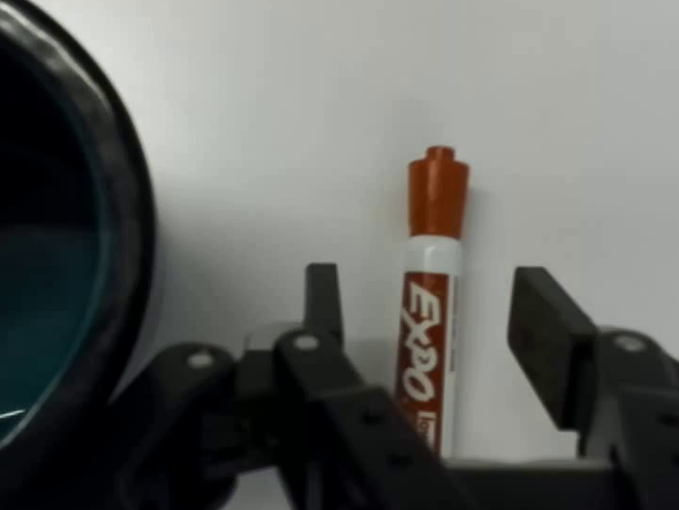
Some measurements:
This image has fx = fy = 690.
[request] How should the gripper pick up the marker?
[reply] Close the fingers gently on opposite sides of its barrel, then lift it straight up without bumping the dark round container.
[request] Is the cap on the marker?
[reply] Yes, the marker has its cap on.
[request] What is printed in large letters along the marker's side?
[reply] The word EXPO in white
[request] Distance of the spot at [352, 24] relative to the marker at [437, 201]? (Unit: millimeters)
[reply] 67
